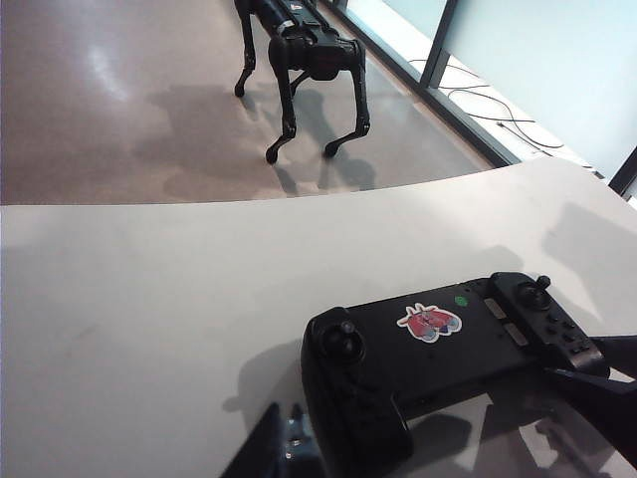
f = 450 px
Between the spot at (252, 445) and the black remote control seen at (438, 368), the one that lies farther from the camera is the black remote control seen at (438, 368).
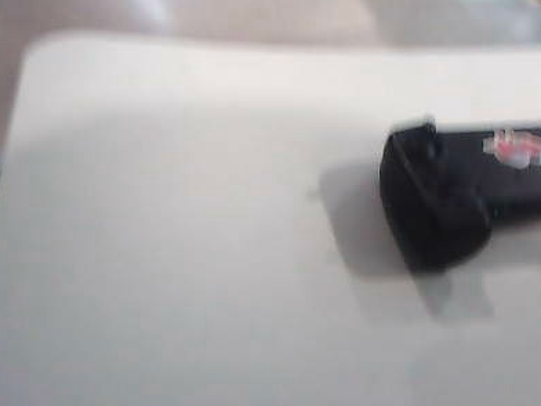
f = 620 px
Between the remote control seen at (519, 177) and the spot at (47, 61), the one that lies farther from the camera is the spot at (47, 61).
